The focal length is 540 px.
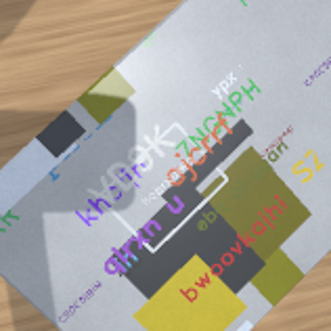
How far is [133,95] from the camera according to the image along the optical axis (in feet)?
0.464

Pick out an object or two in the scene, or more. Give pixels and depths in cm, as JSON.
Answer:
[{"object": "box", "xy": [212, 162], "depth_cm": 14.6}]

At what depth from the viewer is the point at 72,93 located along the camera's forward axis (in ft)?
0.697

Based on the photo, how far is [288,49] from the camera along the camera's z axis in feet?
0.481

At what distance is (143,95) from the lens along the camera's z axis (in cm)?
14.2
